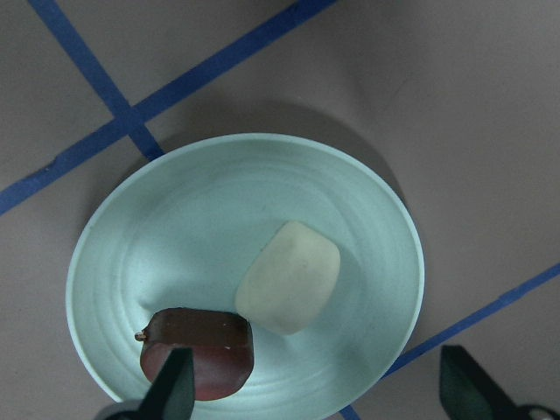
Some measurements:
<question>How should I move — left/right, up/down — so the gripper aims at the cream bun at x=289, y=278? Report lengths in mm.</question>
<answer>left 9 millimetres, up 12 millimetres</answer>
<question>how far do I still have to push forward to be even with the cream bun at x=289, y=278
Options: 118 millimetres | 72 millimetres</question>
<answer>72 millimetres</answer>
